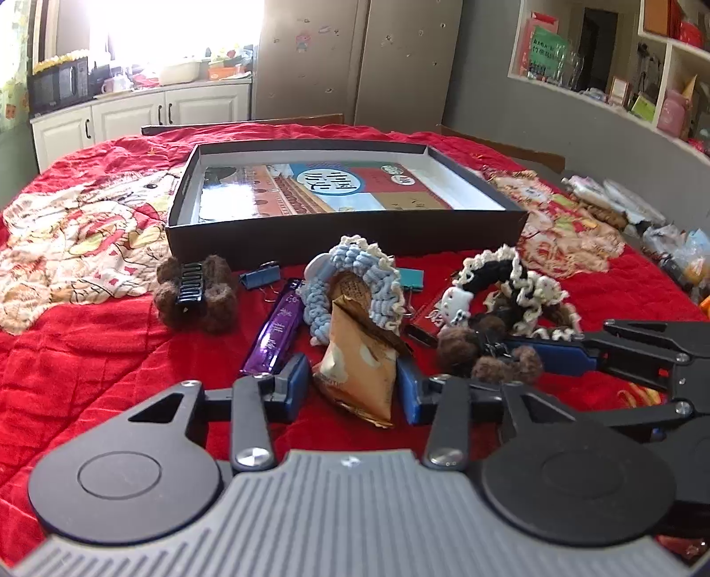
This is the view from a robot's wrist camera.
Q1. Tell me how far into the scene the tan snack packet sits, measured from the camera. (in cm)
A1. 13.7 cm

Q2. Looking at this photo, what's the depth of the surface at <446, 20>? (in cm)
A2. 115.0 cm

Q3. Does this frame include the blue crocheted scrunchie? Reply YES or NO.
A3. YES

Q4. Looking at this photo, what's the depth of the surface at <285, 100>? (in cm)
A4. 123.6 cm

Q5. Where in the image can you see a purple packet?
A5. <275, 328>

